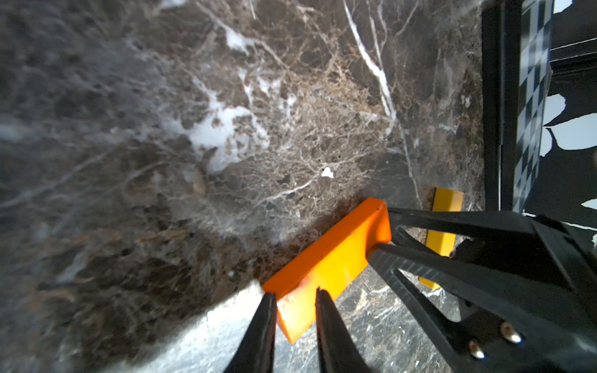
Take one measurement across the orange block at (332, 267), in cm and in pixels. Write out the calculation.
Actual span ~ 3.2 cm
Edges: (310, 245), (349, 284)
Span in pixels = sqrt((349 - 310)**2 + (284 - 245)**2) = 55 px
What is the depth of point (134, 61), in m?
0.068
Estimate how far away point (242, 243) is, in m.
0.097
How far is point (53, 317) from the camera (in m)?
0.065
